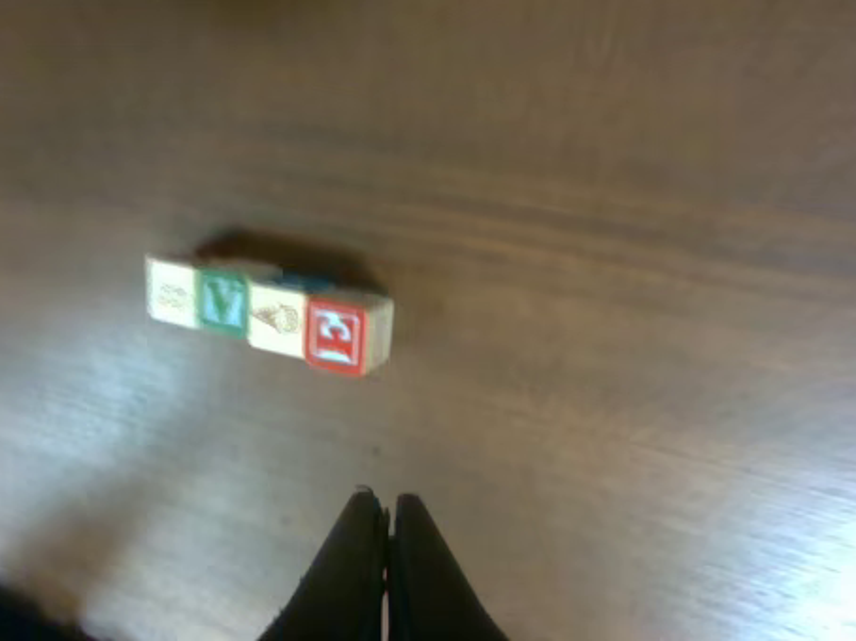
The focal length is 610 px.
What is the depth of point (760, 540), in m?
0.241
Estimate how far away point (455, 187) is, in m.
0.262
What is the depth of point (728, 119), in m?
0.218
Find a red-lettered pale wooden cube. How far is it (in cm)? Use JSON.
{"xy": [347, 313], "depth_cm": 25.8}
